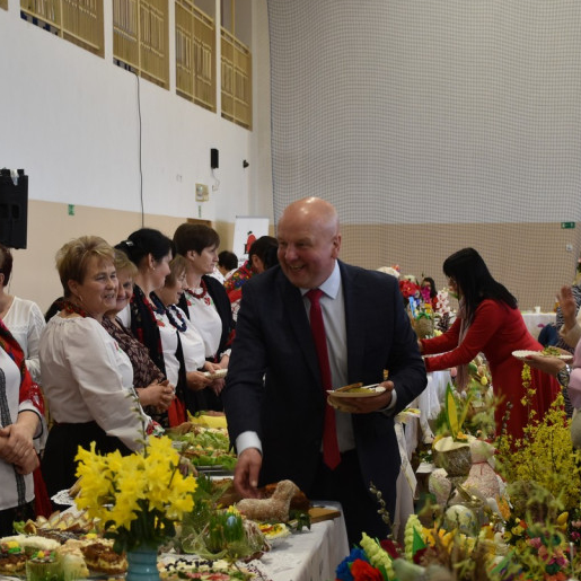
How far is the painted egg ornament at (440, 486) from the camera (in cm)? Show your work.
Opposite edges: (440, 467), (440, 504)
True size ≈ 9.8 cm
Apparent size = 504 − 467 = 37 px
Focal length ≈ 1060 px
Distance = focal length × true size ÷ apparent size = 1060 × 9.8 ÷ 37 = 280.8 cm
